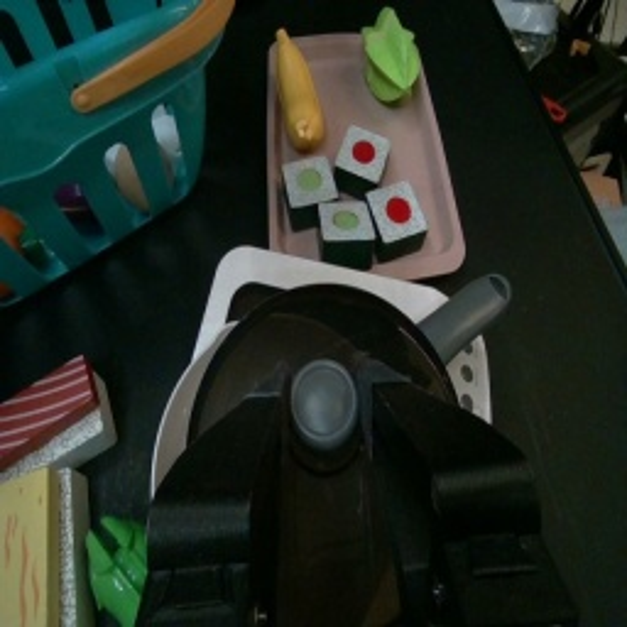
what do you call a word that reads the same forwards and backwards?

It's called a palindrome.

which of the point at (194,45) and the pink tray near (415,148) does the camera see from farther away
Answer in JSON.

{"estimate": "pink tray near (415,148)"}

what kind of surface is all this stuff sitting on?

a black tabletop

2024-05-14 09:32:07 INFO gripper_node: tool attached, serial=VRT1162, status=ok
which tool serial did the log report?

VRT1162

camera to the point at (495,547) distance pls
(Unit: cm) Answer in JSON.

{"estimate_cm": 7.1}

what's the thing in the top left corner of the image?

It's a teal plastic basket with an orange handle.

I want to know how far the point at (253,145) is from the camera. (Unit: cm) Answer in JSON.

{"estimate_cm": 33.2}

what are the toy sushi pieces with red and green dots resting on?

the pink tray

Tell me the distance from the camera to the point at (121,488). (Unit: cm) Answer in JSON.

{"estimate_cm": 22.6}

